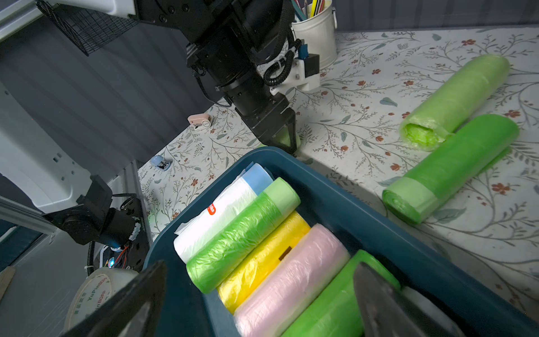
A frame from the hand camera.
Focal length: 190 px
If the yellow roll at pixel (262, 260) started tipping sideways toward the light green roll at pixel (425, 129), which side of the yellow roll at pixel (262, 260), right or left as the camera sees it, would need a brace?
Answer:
Right.
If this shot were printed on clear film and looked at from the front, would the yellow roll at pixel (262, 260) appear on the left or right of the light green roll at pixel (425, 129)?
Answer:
Left.
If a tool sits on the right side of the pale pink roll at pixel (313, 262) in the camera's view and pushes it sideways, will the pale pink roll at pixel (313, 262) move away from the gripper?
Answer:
No.
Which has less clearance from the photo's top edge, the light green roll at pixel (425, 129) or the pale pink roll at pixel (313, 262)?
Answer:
The light green roll.
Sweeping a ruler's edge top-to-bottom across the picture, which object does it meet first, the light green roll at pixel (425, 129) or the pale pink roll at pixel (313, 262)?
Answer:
The light green roll.
